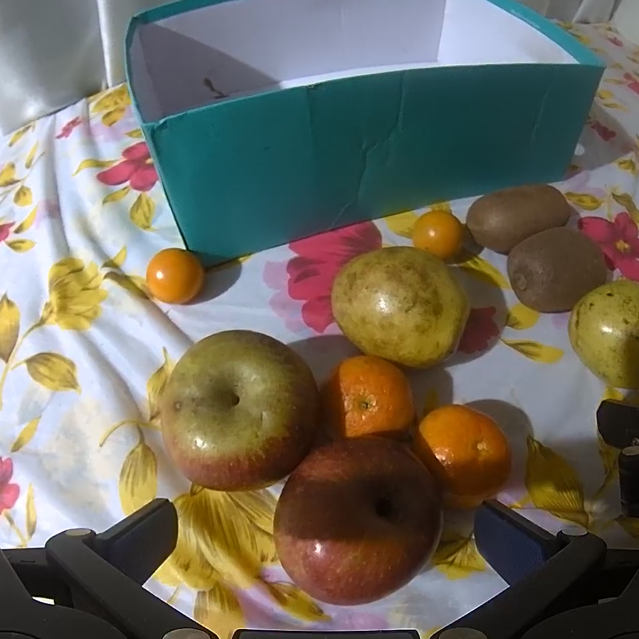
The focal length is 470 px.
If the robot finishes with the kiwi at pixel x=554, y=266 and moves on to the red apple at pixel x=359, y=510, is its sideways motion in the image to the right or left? left
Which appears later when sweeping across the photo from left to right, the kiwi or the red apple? the kiwi
